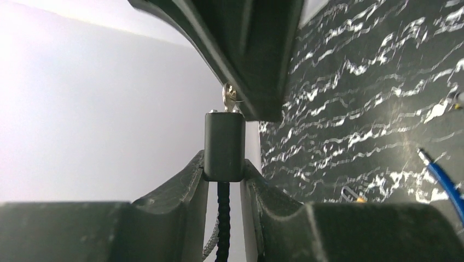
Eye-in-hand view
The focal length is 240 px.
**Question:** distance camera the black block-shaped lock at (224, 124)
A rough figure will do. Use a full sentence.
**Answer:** Measured from the camera, the black block-shaped lock at (224, 124) is 10 centimeters away.

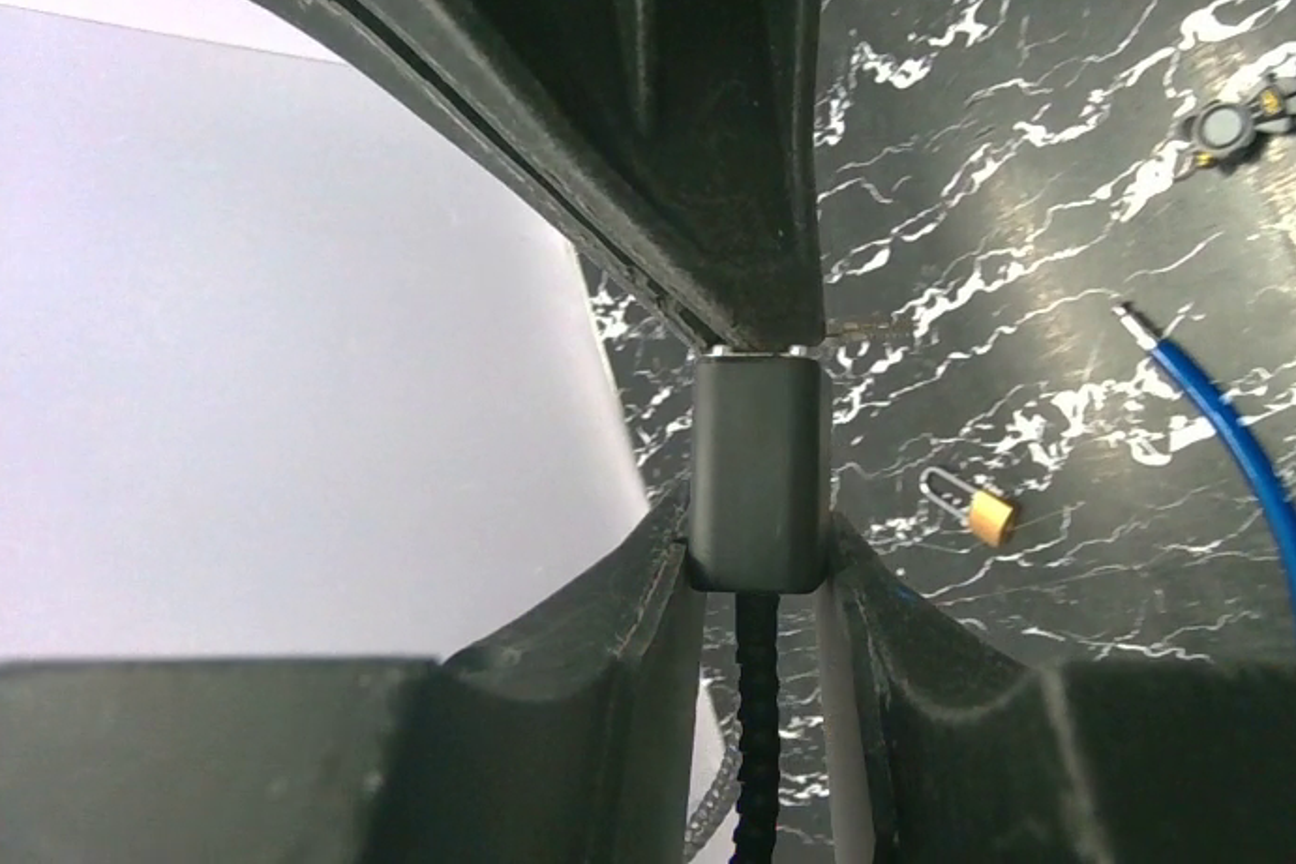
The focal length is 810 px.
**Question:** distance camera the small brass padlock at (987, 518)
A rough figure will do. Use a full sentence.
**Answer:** Measured from the camera, the small brass padlock at (987, 518) is 53 centimeters away.

